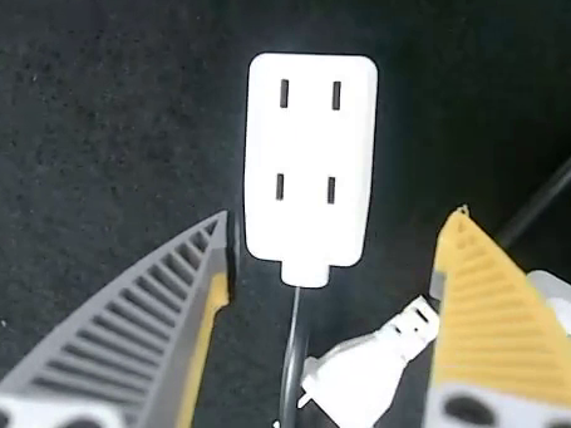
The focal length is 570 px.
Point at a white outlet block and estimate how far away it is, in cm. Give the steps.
Location: (318, 141)
Opposite edges: (303, 285), (314, 56)
Size in pixels = √((314 - 303)² + (285 - 56)²) = 229 px
Physical size ≈ 5.4 cm
Distance from the camera = focal length × physical size / size in pixels = 570 × 5.4 / 229 = 13.4 cm
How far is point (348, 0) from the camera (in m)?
0.154
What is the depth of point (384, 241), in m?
0.157
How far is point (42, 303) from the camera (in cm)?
18.3
